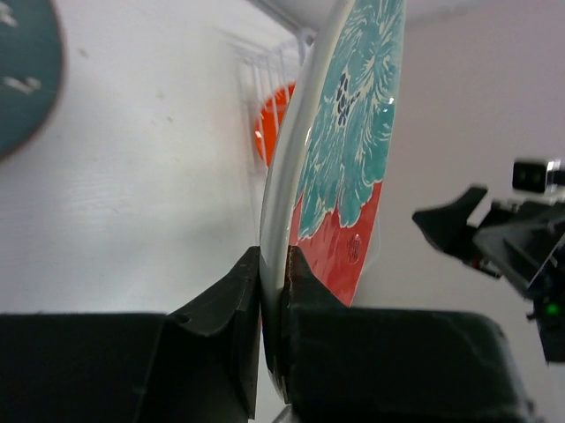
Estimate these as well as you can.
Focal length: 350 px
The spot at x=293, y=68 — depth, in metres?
0.662
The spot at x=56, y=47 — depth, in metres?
0.265
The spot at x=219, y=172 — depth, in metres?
0.473
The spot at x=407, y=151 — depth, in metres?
0.836
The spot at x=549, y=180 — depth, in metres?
0.390
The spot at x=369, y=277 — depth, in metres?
0.929
